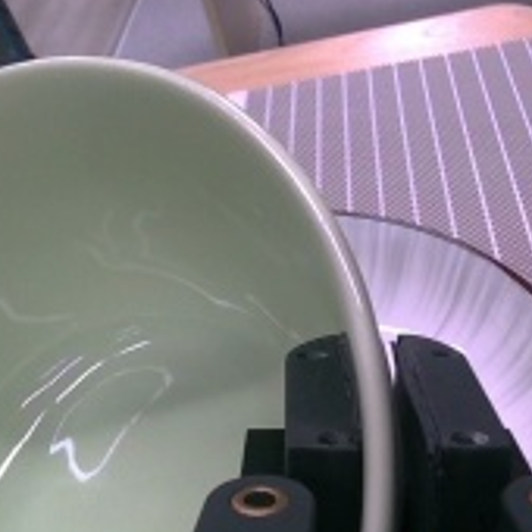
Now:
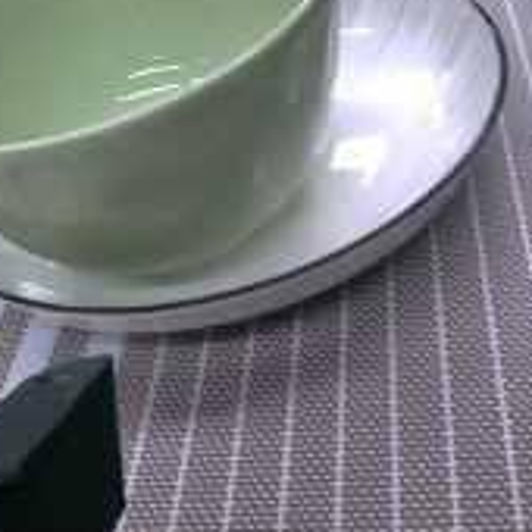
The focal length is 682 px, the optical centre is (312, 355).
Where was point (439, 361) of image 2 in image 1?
out of view
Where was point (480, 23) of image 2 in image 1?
out of view
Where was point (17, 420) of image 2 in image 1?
on the gripper
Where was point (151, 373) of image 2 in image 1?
out of view
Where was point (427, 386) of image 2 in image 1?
out of view
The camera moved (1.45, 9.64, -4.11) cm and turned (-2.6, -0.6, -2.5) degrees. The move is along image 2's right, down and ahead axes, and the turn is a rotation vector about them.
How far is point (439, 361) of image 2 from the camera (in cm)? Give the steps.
Match in image 1: out of view, so can't triangulate
Depth ≈ 17.2 cm
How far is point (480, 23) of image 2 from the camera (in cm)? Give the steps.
Match in image 1: out of view, so can't triangulate
Depth ≈ 20.7 cm
